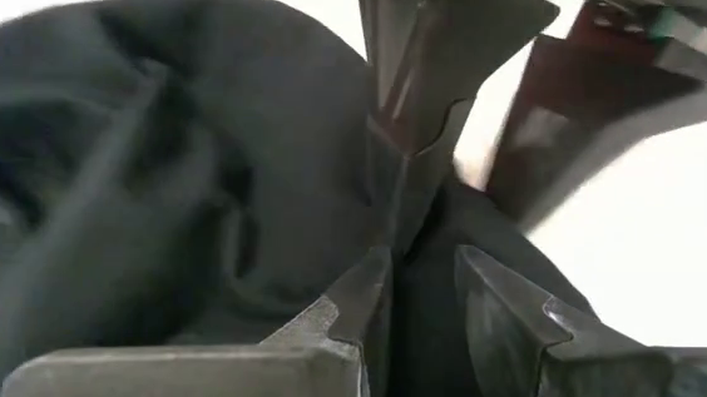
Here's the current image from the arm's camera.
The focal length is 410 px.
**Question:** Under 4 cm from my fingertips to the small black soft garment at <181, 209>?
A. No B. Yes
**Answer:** A

